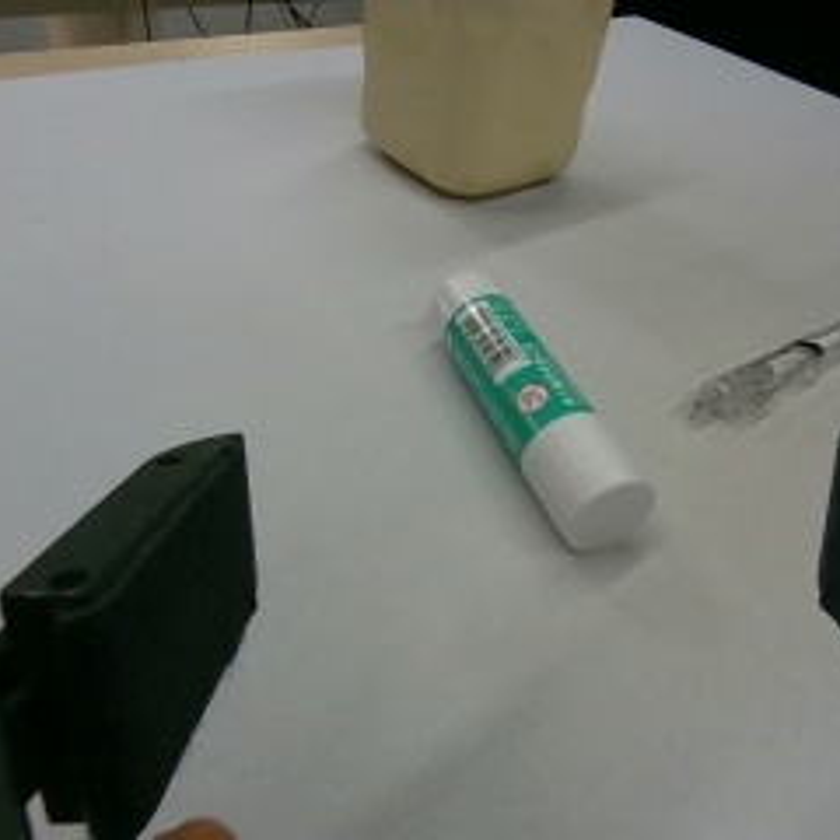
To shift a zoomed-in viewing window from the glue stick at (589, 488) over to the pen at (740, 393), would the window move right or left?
right
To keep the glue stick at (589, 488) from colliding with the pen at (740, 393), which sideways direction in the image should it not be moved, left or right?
right
